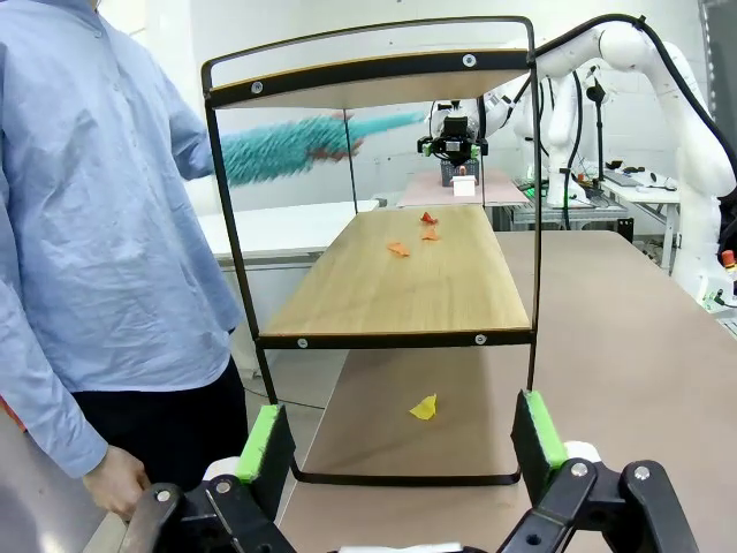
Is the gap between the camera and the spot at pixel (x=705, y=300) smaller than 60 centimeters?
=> No
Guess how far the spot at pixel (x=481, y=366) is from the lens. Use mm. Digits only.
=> 506
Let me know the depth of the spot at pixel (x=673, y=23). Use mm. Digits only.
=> 2510
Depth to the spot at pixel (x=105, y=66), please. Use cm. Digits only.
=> 39.1
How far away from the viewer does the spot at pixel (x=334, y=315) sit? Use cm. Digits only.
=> 32.0
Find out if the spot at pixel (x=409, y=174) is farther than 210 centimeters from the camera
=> Yes
